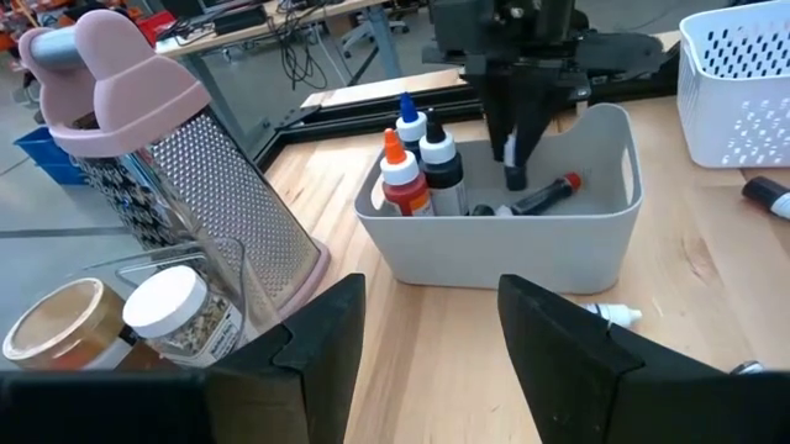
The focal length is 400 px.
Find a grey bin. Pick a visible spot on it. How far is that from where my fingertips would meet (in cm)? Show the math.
Where the fingertips would meet: pixel (435, 295), depth ≈ 11.0 cm
Grey bin: pixel (605, 222), depth ≈ 22.8 cm
Forward = object depth - fingertip depth = 22.8 - 11.0 = 11.8 cm
Right of the fingertips ≈ 10.9 cm
Down from the fingertips ≈ -2.1 cm
Total distance = √(forward² + right² + down²) = √(11.8² + 10.9² + (-2.1)²) = 16.2 cm
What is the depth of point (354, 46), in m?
3.352
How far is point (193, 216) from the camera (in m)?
0.274
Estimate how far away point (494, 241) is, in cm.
26.3
